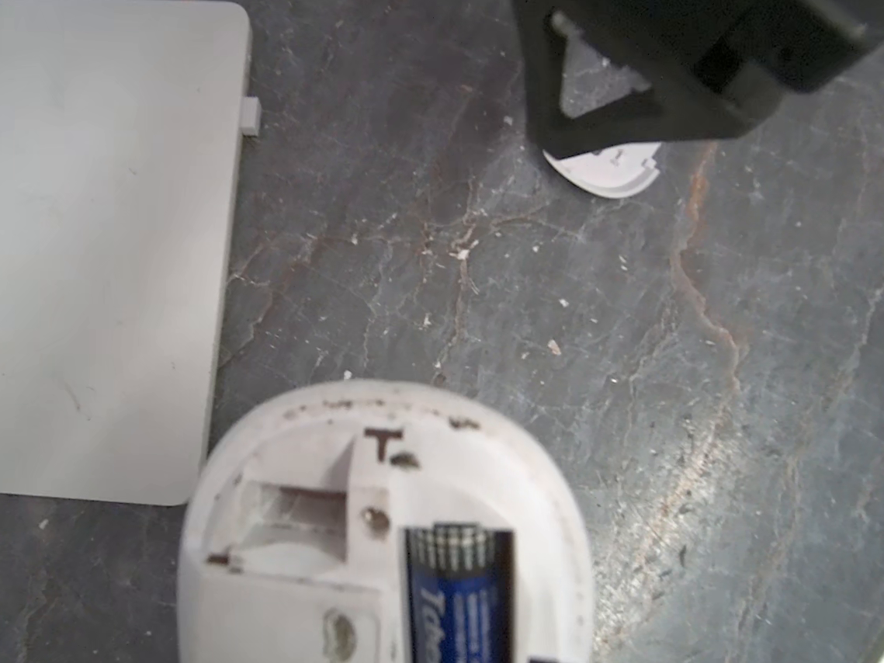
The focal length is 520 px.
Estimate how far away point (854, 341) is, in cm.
21.4
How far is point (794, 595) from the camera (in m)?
0.200
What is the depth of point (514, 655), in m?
0.069
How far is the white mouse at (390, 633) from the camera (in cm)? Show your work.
True size ≈ 5.8 cm
Opposite edges: (178, 633), (593, 633)
Apparent size = 593 − 178 = 415 px
Distance = focal length × true size ÷ apparent size = 520 × 5.8 ÷ 415 = 7.3 cm
